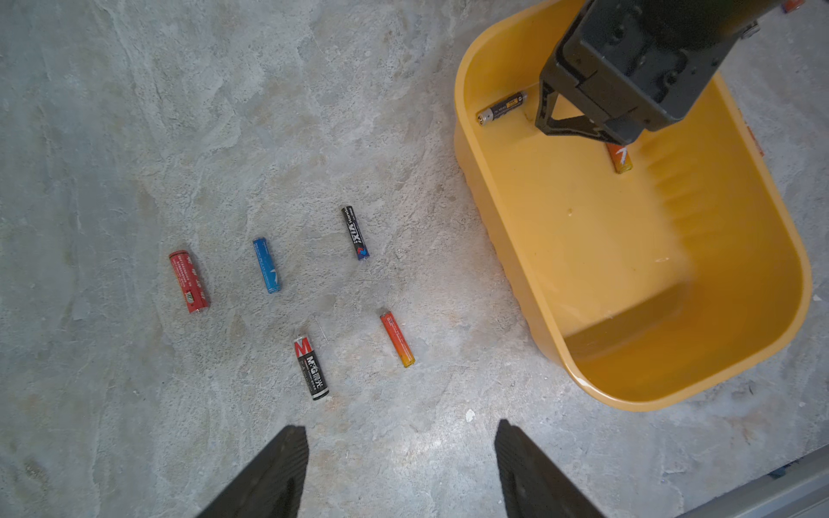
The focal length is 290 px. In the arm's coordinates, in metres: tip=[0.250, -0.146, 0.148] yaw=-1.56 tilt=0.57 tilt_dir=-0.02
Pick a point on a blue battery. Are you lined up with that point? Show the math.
Blue battery: at (266, 263)
Spot straight below the gripper: (402, 356)
Gap right in the picture ≈ -0.107 m
Gap up in the picture ≈ 0.067 m
Picture right, in the arm's axes = (cos(yaw), sin(yaw)) = (cos(-1.56), sin(-1.56)) = (0.011, -1.000)
Picture up, in the arm's axes = (-sin(yaw), cos(yaw)) = (1.000, 0.011)
Move = gap right × picture right + gap up × picture up = -0.107 × (0.011, -1.000) + 0.067 × (1.000, 0.011) = (0.066, 0.108) m
Goal = tip + move = (0.250, -0.146) + (0.066, 0.108) = (0.316, -0.038) m
Distance to move = √(0.066² + 0.108²) = 0.127 m
Lined up (within 0.02 m)? 0.127 ≥ 0.02, so no
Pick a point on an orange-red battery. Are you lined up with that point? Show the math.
Orange-red battery: at (179, 257)
Spot straight below the gripper: (402, 356)
Gap right in the picture ≈ -0.173 m
Gap up in the picture ≈ 0.071 m
Picture right, in the arm's axes = (cos(yaw), sin(yaw)) = (cos(-1.56), sin(-1.56)) = (0.011, -1.000)
Picture up, in the arm's axes = (-sin(yaw), cos(yaw)) = (1.000, 0.011)
Move = gap right × picture right + gap up × picture up = -0.173 × (0.011, -1.000) + 0.071 × (1.000, 0.011) = (0.069, 0.174) m
Goal = tip + move = (0.250, -0.146) + (0.069, 0.174) = (0.319, 0.028) m
Distance to move = √(0.069² + 0.174²) = 0.187 m
Lined up (within 0.02 m)? 0.187 ≥ 0.02, so no
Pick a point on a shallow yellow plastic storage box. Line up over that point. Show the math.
Shallow yellow plastic storage box: at (654, 261)
Spot straight below the gripper: (402, 356)
Gap right in the picture ≈ 0.206 m
Gap up in the picture ≈ 0.070 m
Picture right, in the arm's axes = (cos(yaw), sin(yaw)) = (cos(-1.56), sin(-1.56)) = (0.011, -1.000)
Picture up, in the arm's axes = (-sin(yaw), cos(yaw)) = (1.000, 0.011)
Move = gap right × picture right + gap up × picture up = 0.206 × (0.011, -1.000) + 0.070 × (1.000, 0.011) = (0.072, -0.205) m
Goal = tip + move = (0.250, -0.146) + (0.072, -0.205) = (0.322, -0.351) m
Distance to move = √(0.072² + (-0.205)²) = 0.217 m
Lined up already (within 0.02 m)? 0.217 ≥ 0.02, so no
